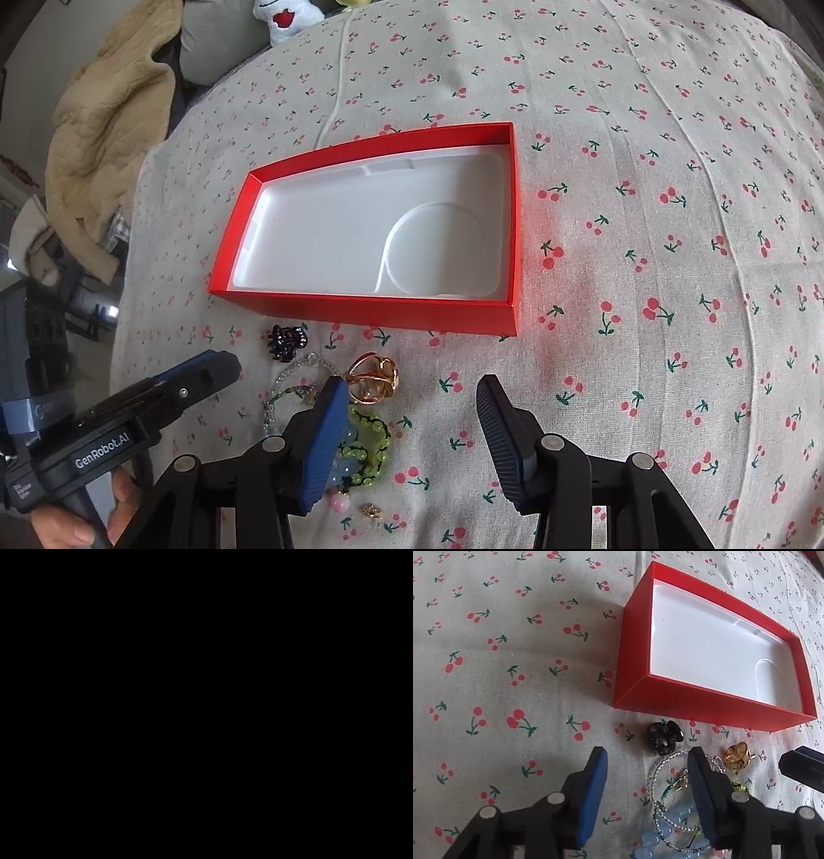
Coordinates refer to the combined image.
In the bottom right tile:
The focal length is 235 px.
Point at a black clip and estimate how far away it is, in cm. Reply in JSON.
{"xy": [664, 736], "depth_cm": 15.1}
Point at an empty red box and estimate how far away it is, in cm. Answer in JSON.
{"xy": [705, 699], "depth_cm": 13.7}
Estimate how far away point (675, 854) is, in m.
0.14
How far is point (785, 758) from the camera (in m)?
0.14
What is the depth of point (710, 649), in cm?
16.7
